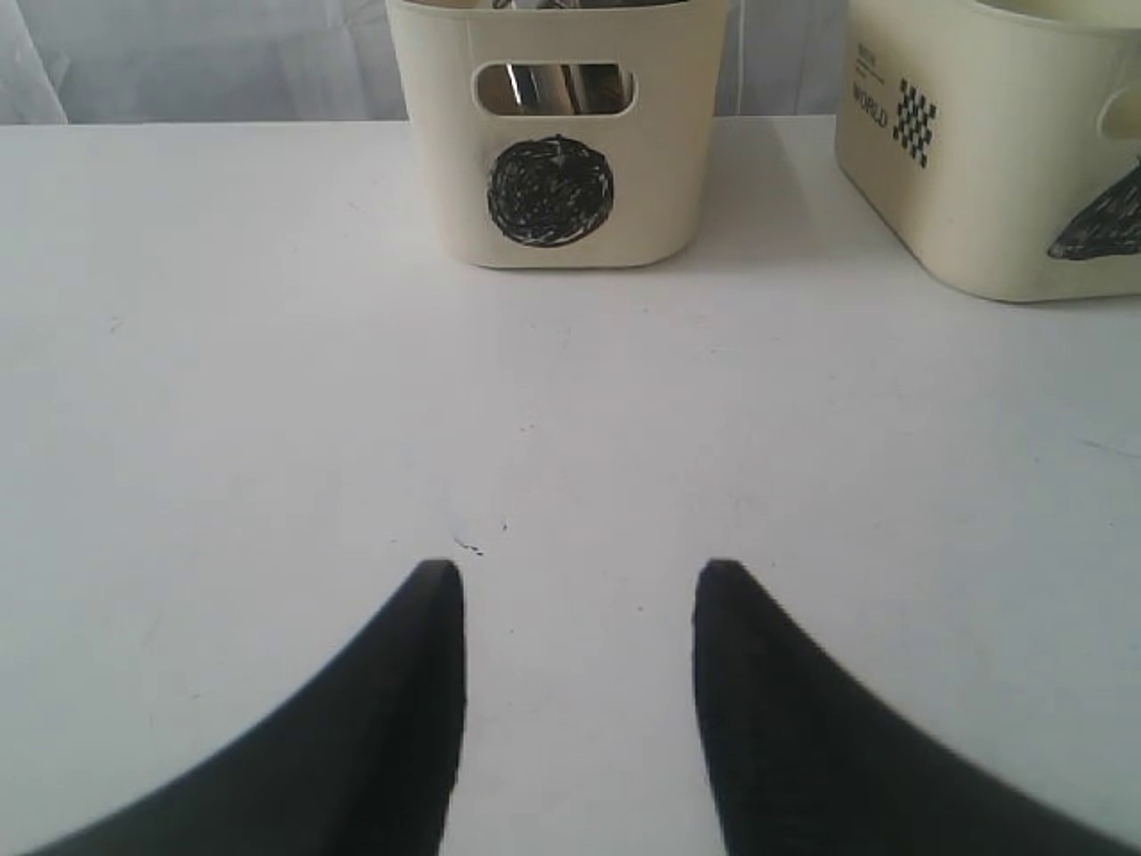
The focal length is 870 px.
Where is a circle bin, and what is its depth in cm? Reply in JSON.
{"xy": [557, 134], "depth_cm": 43.9}
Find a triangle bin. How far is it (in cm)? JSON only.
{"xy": [999, 161], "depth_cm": 41.6}
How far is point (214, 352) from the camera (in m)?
0.444
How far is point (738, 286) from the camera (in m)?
0.486
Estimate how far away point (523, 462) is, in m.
0.371
